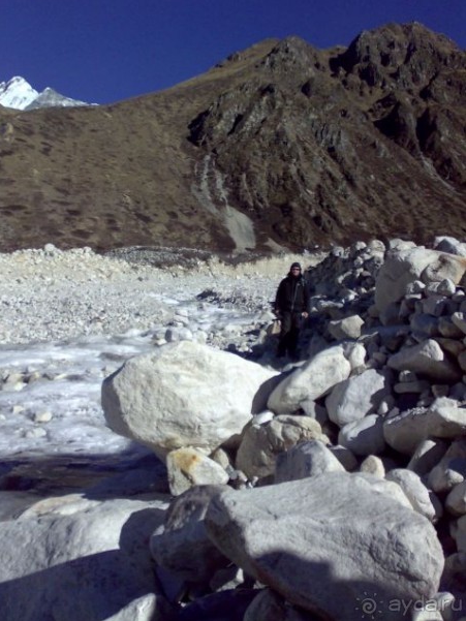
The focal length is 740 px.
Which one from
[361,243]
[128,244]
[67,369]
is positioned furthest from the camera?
[128,244]

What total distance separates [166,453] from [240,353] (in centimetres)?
649

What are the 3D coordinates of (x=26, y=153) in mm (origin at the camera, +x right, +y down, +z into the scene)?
(-17054, -12962, 61113)

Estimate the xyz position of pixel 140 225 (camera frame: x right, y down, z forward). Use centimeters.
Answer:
(-680, -619, 5412)

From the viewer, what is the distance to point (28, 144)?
63.6 metres

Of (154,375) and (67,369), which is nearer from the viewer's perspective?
(154,375)

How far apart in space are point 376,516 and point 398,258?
5.83m

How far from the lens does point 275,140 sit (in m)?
78.1

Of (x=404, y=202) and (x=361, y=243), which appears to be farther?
(x=404, y=202)

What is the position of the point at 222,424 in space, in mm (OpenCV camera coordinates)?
(-78, 857, 5582)

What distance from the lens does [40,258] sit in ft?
89.4

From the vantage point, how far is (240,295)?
20563 millimetres

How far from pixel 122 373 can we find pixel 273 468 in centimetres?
131

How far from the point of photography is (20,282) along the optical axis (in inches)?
887

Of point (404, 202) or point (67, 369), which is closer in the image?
point (67, 369)

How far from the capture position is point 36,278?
23699mm

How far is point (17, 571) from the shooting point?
3.95 m

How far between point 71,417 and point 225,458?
3.31 m

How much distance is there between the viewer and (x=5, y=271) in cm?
2504

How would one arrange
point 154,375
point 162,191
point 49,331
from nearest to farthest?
point 154,375
point 49,331
point 162,191

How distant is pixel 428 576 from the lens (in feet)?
9.32

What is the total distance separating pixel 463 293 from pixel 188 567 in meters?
3.52

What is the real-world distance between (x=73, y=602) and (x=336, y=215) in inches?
2711
